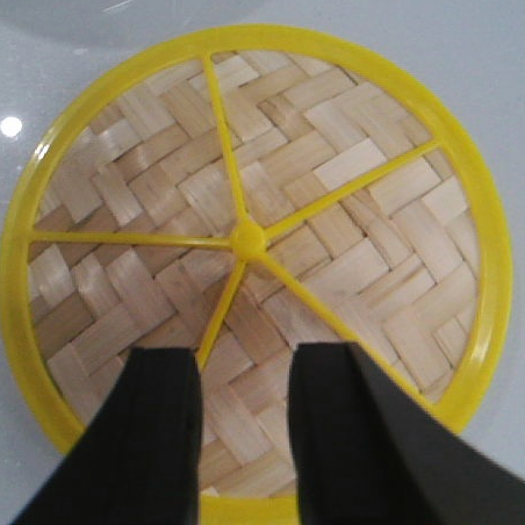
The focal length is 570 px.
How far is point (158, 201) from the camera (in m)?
0.237
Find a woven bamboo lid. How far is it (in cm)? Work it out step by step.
Position in the image: (256, 191)
Endpoints: (9, 355), (484, 168)
Apparent size = √((484 − 9)² + (355 − 168)²) = 510 px
True size ≈ 21.8 cm
Depth = focal length × true size ÷ apparent size = 570 × 21.8 ÷ 510 = 24.4 cm
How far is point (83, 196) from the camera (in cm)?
24.6
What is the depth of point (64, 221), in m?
0.245
